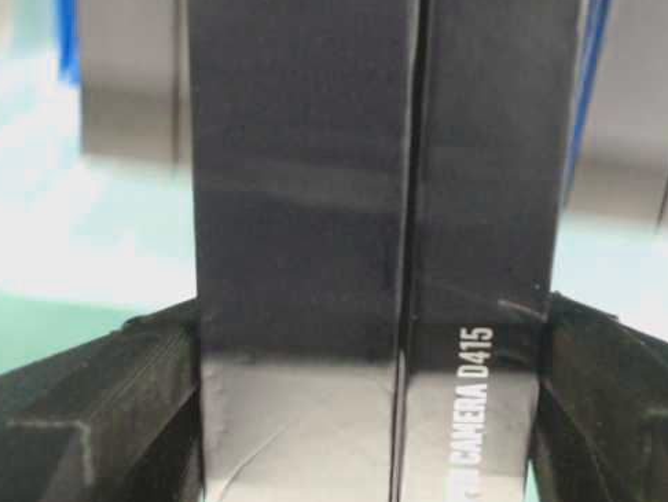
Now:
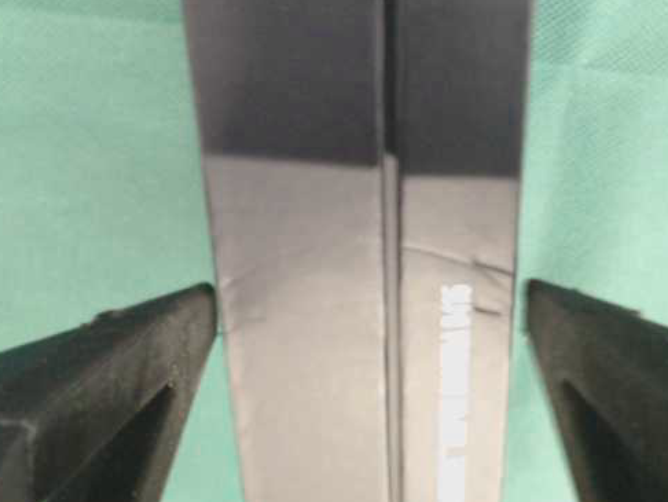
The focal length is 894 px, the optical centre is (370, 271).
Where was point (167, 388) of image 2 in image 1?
on the gripper
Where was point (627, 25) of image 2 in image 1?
hidden
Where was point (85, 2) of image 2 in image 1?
hidden
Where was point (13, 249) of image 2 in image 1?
hidden
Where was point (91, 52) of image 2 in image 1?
hidden
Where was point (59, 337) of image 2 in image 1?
on the gripper
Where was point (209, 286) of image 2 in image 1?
on the gripper
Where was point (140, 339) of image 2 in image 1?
on the gripper
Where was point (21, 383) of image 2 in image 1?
on the gripper
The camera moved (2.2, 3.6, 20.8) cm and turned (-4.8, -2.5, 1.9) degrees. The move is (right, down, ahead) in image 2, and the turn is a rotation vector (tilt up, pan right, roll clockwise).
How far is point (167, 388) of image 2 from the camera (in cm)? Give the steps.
In image 1: it moves with the camera, so can't triangulate
Depth ≈ 13.3 cm
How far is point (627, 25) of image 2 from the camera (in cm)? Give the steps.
In image 1: hidden, so can't triangulate
Depth ≈ 22.1 cm
